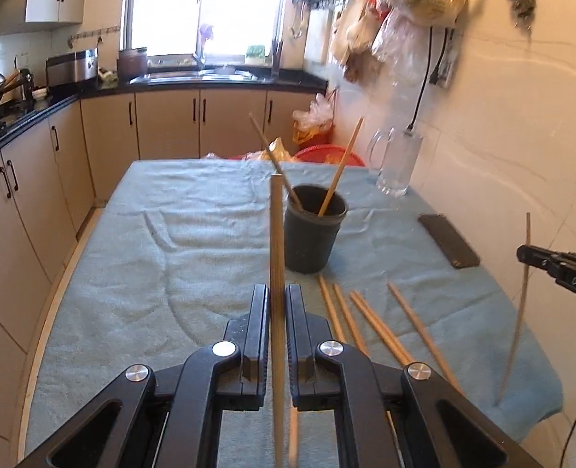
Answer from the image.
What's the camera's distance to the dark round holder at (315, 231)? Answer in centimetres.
Approximately 35.1 cm.
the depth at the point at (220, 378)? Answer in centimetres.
The camera is 6.9 cm from the point at (220, 378).
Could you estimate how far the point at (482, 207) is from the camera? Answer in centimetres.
Looks like 58.0 cm.
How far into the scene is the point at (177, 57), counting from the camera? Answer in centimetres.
Maybe 164.3 cm.
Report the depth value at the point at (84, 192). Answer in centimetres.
It's 137.4 cm away.
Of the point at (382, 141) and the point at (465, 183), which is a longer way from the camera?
The point at (382, 141) is further away.
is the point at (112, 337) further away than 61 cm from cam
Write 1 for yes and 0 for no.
0
